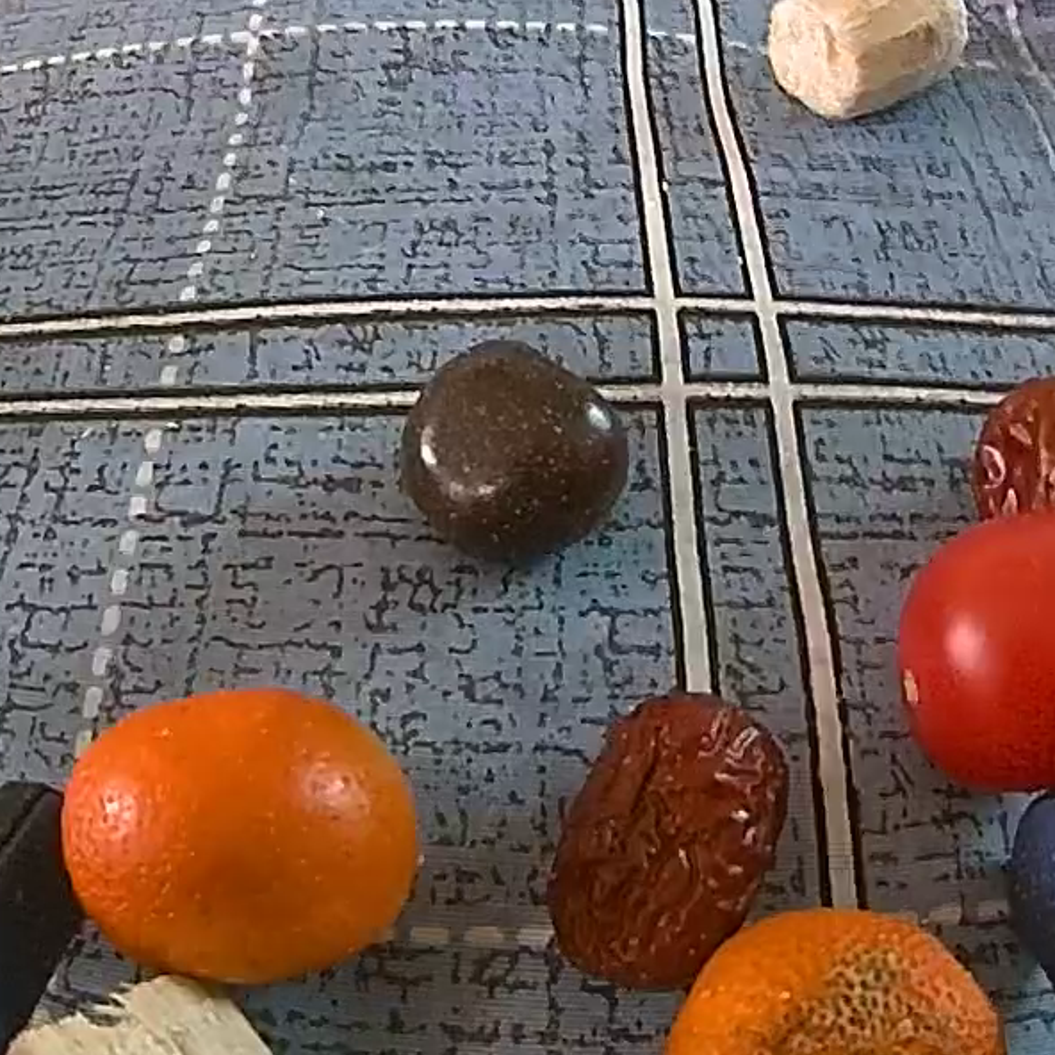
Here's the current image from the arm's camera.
1. The dark round fruit located at [514, 451] — how wide is it in reality in meters? Just the number.
0.026
2. Tell which is farther away: the dark round fruit located at [514, 451] or the blue plaid cloth.
blue plaid cloth
